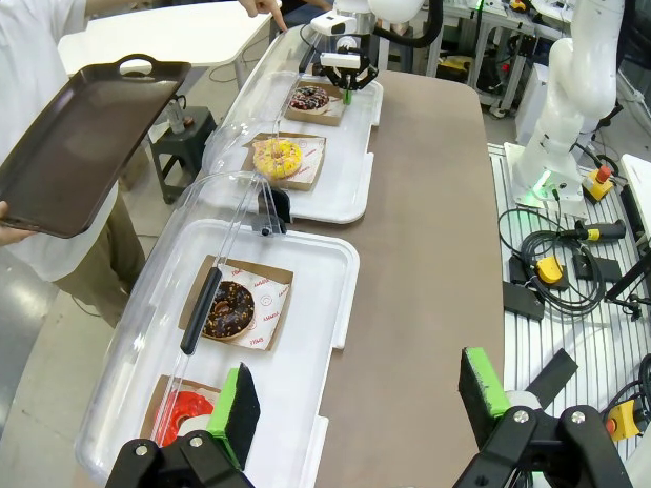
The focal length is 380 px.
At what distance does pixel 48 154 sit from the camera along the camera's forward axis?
50.7cm

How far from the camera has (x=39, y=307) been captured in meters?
1.500

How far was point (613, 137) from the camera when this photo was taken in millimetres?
2273

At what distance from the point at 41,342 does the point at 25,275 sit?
466 millimetres

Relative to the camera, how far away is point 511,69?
6.948ft

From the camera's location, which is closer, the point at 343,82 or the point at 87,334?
the point at 343,82

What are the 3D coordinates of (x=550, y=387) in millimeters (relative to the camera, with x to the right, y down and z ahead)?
(434, 274, 607)

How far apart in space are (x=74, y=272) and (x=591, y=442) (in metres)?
1.008

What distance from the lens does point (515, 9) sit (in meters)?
1.794

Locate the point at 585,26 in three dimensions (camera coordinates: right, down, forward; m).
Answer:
(0.505, -0.424, 0.528)

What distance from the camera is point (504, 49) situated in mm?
2380

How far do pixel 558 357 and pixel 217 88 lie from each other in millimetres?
2613

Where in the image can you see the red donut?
[182,415]

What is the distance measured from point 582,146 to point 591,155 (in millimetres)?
183

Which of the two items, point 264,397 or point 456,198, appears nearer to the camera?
point 264,397

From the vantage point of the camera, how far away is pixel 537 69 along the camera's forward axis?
1763mm

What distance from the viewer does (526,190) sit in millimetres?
893

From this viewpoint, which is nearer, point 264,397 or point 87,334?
point 264,397
